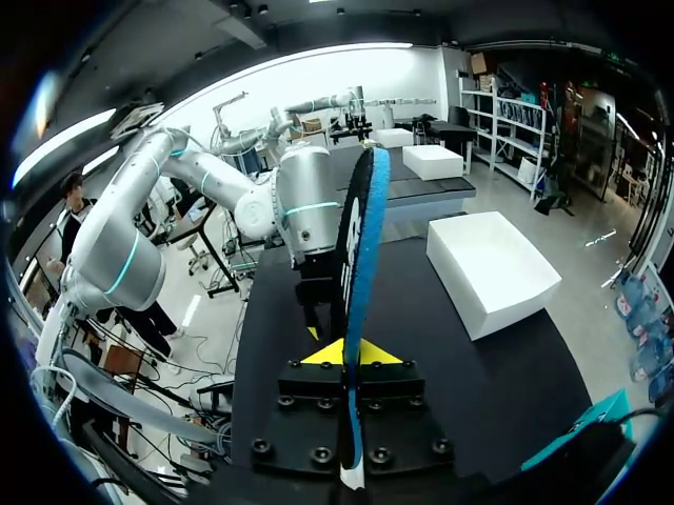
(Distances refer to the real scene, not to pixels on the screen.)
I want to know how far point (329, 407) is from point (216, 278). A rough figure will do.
2.5 m
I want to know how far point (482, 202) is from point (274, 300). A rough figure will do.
2.8 m
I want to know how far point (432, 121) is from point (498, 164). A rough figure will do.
1.5 m
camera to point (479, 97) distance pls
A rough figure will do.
3.1 m
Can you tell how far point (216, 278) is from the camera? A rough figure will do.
2.1 m
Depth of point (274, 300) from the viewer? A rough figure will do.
0.7 m
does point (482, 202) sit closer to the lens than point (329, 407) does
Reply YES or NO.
NO
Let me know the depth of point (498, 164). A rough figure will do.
3.1 m
